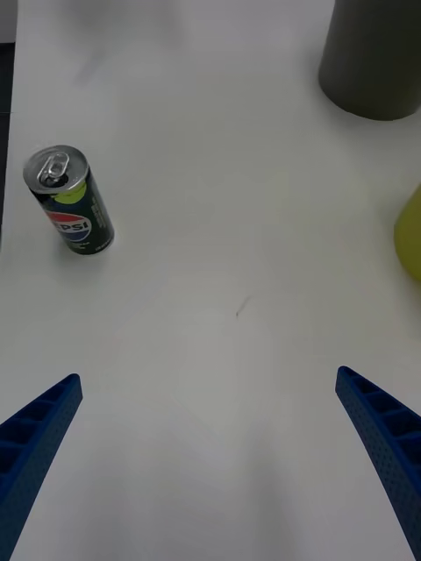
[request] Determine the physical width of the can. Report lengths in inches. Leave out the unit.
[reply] 1.9
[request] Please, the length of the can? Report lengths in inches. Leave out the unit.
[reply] 4.3
